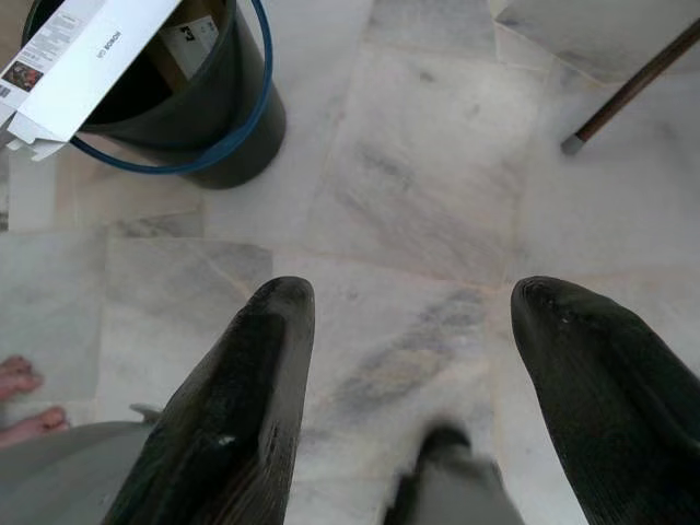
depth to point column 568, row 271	632 mm.
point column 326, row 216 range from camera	706 mm.
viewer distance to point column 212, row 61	491 mm.
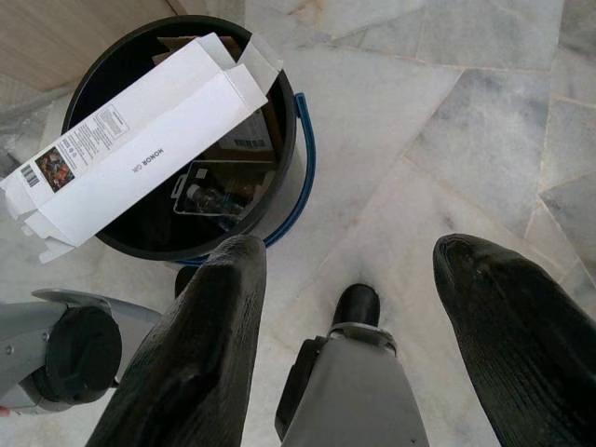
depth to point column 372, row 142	663 mm.
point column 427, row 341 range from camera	613 mm.
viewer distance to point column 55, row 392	299 mm.
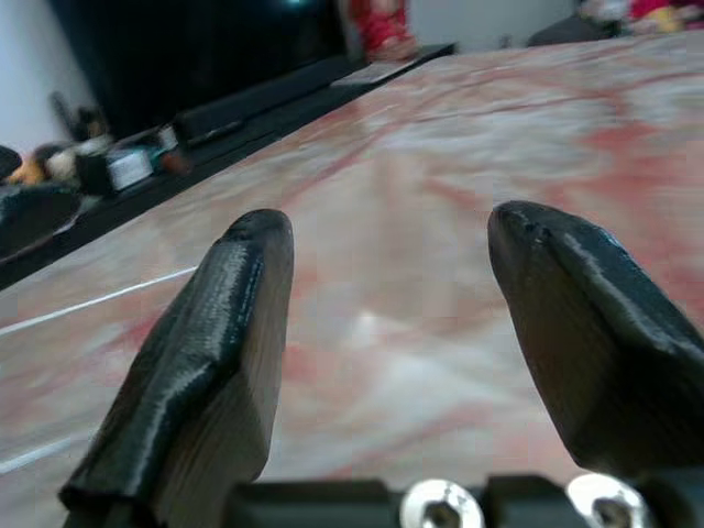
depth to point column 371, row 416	171 mm.
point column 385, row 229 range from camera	293 mm.
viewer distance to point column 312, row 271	269 mm.
